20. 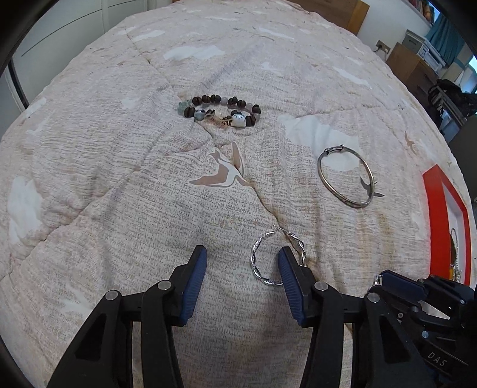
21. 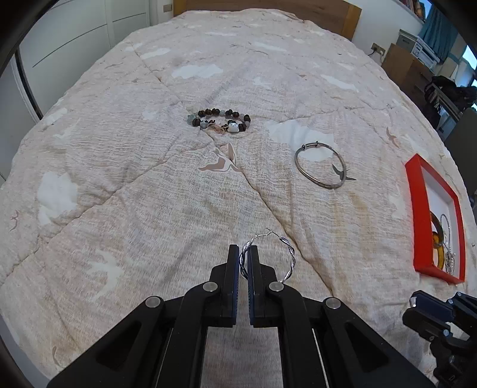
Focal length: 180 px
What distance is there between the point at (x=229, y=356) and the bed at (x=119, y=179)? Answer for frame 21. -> 20.3 cm
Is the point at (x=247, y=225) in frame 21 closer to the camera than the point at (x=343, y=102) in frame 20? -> Yep
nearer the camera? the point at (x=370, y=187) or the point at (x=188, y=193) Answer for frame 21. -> The point at (x=188, y=193)
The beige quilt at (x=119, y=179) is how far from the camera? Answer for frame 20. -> 11.4 cm
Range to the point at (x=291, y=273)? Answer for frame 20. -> 8.9 cm
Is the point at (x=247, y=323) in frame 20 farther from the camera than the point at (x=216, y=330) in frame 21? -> Nope
